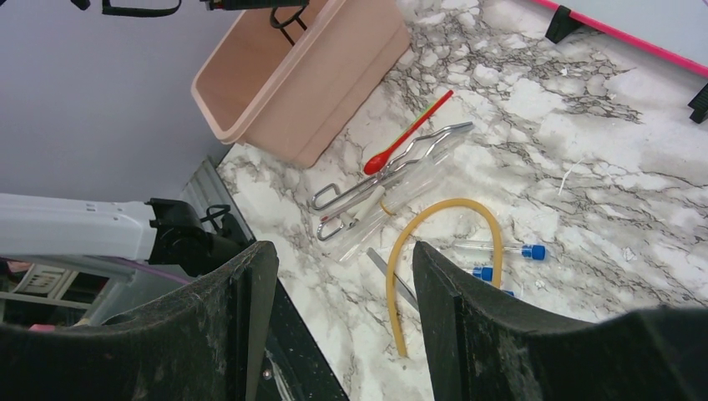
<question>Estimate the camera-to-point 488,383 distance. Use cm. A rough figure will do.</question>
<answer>6 cm.</answer>
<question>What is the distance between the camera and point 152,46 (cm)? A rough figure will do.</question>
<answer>60 cm.</answer>
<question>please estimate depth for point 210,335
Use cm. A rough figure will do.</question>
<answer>8 cm.</answer>
